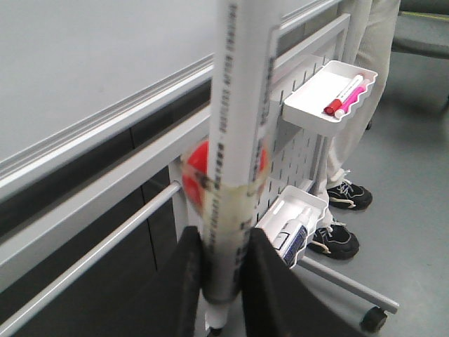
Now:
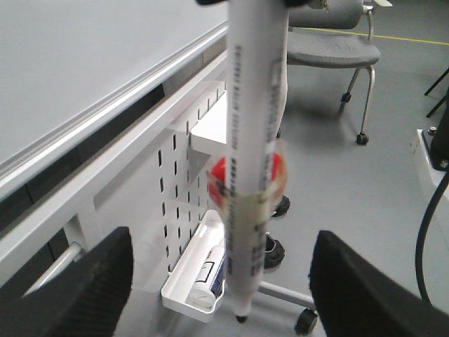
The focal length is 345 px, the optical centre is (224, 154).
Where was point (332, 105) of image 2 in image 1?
[437, 101]
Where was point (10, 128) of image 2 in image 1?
[143, 65]
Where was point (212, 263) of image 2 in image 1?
[287, 234]
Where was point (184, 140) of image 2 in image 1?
[277, 109]
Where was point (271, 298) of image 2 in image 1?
[338, 288]
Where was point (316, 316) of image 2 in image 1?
[385, 317]
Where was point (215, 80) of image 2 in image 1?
[312, 54]
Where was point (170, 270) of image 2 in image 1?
hidden
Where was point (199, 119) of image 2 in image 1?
[294, 90]
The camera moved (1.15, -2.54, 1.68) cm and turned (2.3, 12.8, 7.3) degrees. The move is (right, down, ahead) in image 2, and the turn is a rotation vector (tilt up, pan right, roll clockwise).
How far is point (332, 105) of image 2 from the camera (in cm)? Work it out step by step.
In image 1: (437, 101)
Lens distortion: small
Without the rotation = (437, 101) rotated by (-2.3, -12.8, -7.3) degrees = (335, 100)
Shift in y = 100 - 105 = -5 px, too small to triangulate
Estimated depth ≈ 211.8 cm
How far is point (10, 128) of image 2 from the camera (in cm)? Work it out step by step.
In image 1: (143, 65)
Lens distortion: small
Without the rotation = (143, 65) rotated by (-2.3, -12.8, -7.3) degrees = (46, 90)
Shift in y = 90 - 128 = -38 px
Pixels from centre = 90 - 154 = -64 px
Depth = (focal length × move down - pixels from centre × move ahead) / shift = (345 × (-2.54) - (-64) × 1.68) / (-38) = (-876.3 - (-107.52)) / (-38) = -768.78 / (-38) = 20.2 cm
